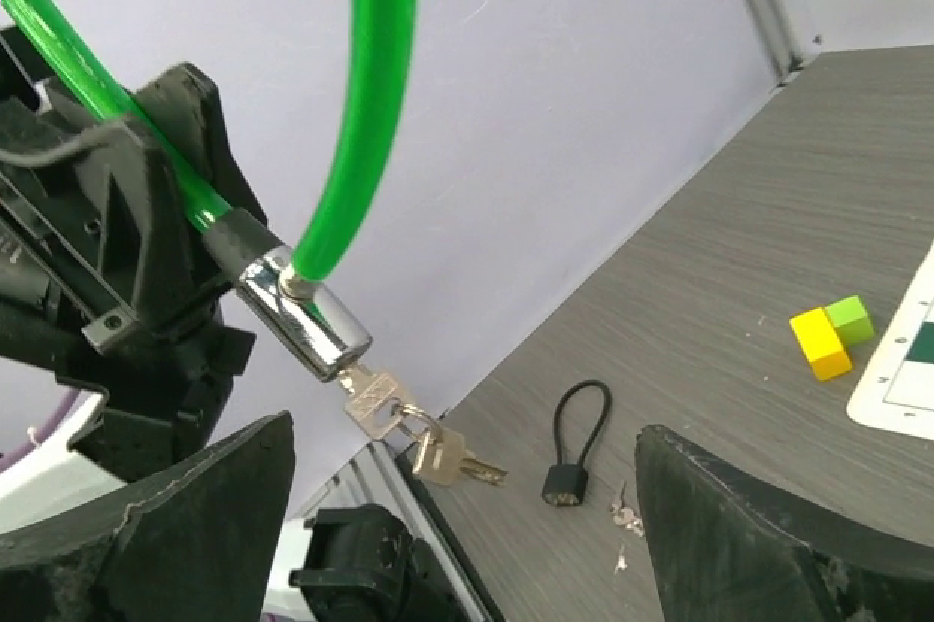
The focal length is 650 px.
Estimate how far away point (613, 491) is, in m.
0.539
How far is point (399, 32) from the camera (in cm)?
11.9
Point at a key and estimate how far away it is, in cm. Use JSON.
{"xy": [376, 394], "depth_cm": 19.5}
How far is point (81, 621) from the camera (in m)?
0.070
